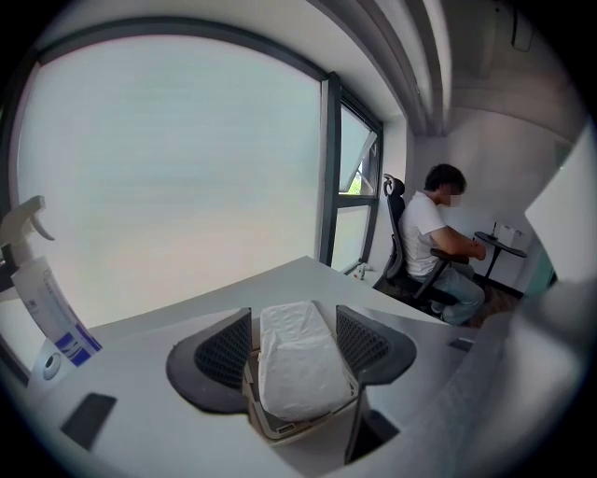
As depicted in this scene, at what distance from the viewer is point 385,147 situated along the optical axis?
1.21 meters

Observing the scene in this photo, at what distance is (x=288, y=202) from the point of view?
772mm

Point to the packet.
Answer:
(298,365)

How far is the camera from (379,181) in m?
1.36

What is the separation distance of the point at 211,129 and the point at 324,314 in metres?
0.71

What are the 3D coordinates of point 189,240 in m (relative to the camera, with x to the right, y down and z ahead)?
(-0.432, 0.006, 0.490)

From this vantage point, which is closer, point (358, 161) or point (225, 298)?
point (225, 298)

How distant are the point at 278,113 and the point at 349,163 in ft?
2.87

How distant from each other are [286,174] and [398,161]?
1271mm

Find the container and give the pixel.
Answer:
[281, 432]

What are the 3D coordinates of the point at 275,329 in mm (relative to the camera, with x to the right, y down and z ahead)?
(-17, 74, 103)

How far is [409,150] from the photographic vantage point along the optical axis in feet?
3.90

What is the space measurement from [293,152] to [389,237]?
131.8cm

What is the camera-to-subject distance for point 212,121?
16.17 inches

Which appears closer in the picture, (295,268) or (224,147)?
(295,268)

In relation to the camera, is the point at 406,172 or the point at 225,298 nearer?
the point at 225,298

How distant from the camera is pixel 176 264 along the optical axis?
18.49 inches

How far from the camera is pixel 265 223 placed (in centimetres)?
71.1

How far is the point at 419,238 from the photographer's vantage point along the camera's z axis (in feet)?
2.42
